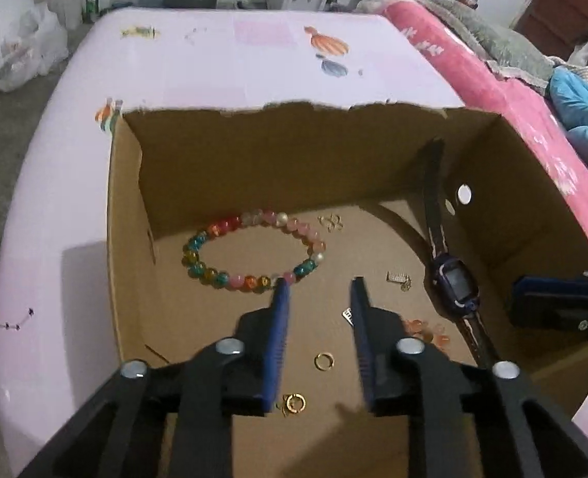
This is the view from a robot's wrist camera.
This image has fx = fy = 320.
Query: Is distance camera to the spot at <138, 167> smaller than 230 mm?
Result: Yes.
Query: Of the spot at <140, 143> and the spot at <58, 308>, which one is farther from the camera? Use a full sentence.
Result: Between the spot at <140, 143> and the spot at <58, 308>, the one that lies farther from the camera is the spot at <58, 308>.
Query: need distance the spot at <572, 259> to the spot at <244, 347>
(in mm) Use a full sentence.
Result: The estimated distance from the spot at <244, 347> to the spot at <572, 259> is 253 mm.
Query: Out of the spot at <196, 249> and the spot at <210, 104>, which one is the farther away? Use a full sentence.
Result: Depth comparison of the spot at <196, 249> and the spot at <210, 104>: the farther is the spot at <210, 104>.
